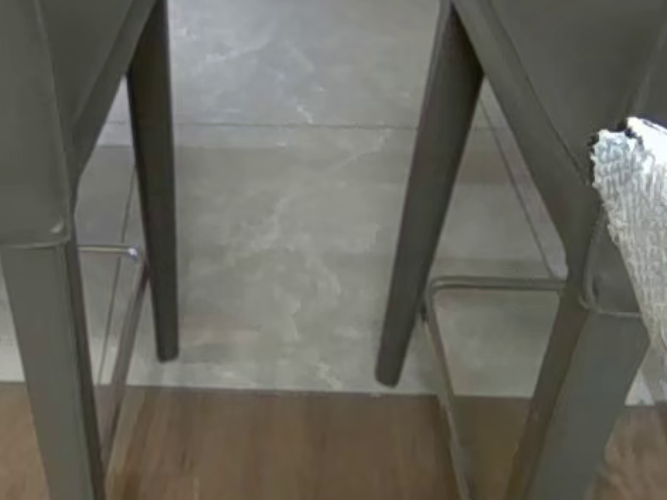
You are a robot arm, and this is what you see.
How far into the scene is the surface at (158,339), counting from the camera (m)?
1.127 metres.
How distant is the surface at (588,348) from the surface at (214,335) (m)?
0.726 metres.
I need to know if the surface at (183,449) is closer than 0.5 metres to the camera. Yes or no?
No.
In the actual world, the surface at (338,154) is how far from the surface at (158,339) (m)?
0.546 metres.
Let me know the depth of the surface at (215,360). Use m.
1.165 metres.
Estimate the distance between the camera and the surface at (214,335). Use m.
1.200 metres.
